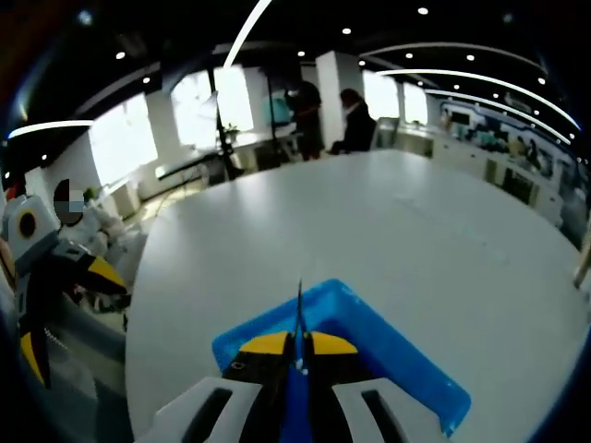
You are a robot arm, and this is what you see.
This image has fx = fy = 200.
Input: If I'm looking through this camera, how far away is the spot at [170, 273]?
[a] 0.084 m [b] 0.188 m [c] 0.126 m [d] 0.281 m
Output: [d] 0.281 m
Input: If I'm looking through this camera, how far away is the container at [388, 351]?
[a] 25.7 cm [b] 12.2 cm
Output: [b] 12.2 cm
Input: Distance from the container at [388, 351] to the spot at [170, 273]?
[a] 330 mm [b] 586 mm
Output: [a] 330 mm
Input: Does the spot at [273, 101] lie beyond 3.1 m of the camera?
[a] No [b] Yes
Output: [a] No
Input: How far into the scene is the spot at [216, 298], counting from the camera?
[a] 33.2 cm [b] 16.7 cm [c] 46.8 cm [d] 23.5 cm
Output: [d] 23.5 cm
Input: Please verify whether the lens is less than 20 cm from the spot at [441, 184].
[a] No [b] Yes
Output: [a] No
